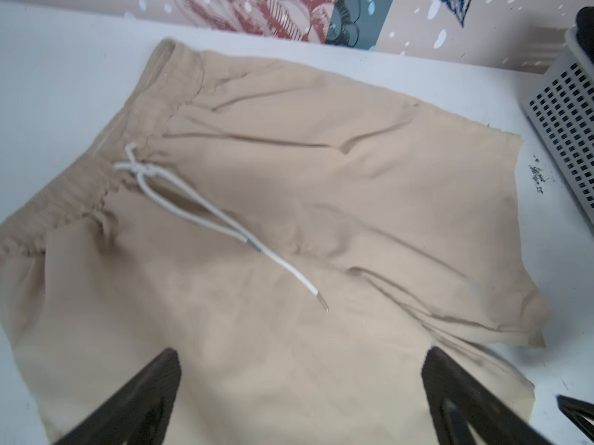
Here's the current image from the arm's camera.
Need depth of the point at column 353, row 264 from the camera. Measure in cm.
The point at column 353, row 264 has a depth from the camera of 28.3 cm.

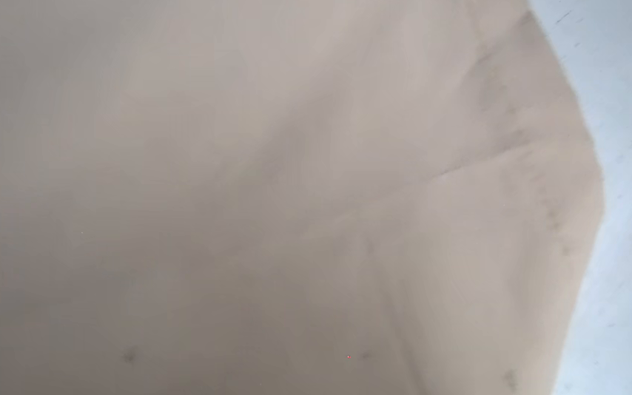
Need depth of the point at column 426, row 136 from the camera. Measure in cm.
The point at column 426, row 136 has a depth from the camera of 15.4 cm.

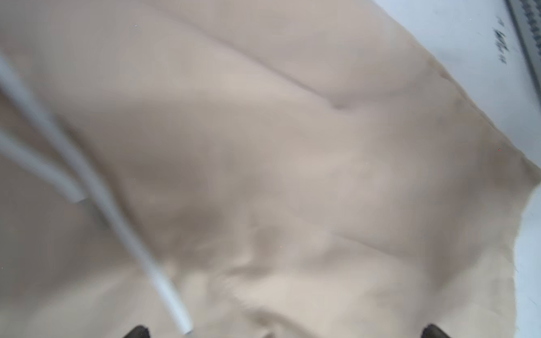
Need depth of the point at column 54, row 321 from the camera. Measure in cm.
The point at column 54, row 321 has a depth from the camera of 14.3 cm.

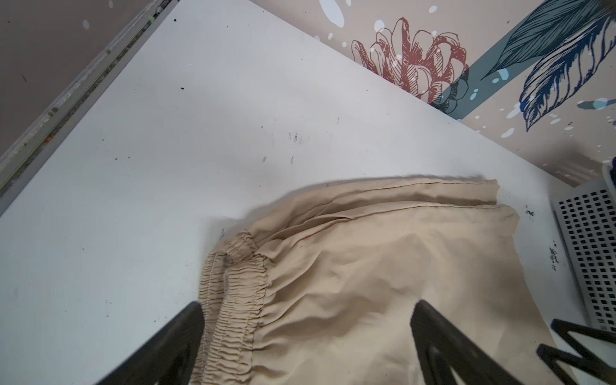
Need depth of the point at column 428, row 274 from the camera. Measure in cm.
The point at column 428, row 274 has a depth from the camera of 32.9 cm.

